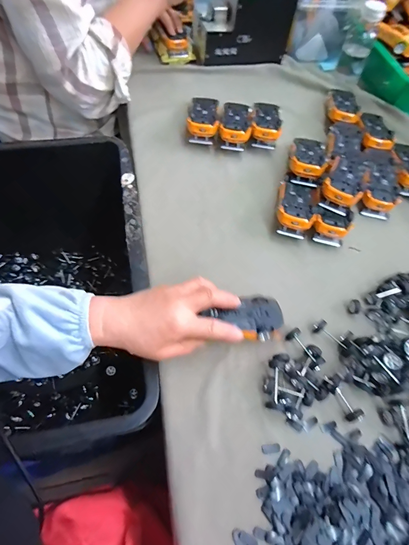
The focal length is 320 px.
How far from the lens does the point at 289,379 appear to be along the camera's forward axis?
0.37m

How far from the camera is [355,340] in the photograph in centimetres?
39.8

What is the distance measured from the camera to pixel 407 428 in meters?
0.35

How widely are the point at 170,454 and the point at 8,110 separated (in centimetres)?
68.0

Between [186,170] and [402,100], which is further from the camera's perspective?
[402,100]

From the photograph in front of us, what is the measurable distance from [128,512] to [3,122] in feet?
2.42

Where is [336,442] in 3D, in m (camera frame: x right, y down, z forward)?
(0.147, 0.189, 0.351)

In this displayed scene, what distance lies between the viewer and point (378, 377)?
36.4 centimetres

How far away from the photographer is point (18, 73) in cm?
56.5

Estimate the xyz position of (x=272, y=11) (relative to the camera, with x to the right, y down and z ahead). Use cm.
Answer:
(13.0, -50.0, 60.4)

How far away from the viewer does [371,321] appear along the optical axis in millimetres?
420

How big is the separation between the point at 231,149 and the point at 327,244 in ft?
0.78

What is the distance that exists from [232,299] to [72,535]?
0.36 metres

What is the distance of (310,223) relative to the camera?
45.5 cm

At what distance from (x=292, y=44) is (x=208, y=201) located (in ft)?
1.59

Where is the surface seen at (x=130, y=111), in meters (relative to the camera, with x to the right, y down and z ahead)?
(-0.142, -0.308, 0.601)

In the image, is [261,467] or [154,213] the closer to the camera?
[261,467]

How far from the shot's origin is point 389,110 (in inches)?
25.87

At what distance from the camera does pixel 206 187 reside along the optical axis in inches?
20.32

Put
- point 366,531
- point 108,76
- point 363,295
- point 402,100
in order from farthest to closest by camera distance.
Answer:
point 402,100, point 108,76, point 363,295, point 366,531

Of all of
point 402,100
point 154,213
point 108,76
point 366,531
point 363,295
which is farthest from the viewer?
point 402,100

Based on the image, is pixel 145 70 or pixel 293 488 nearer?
pixel 293 488

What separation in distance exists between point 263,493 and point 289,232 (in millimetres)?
327
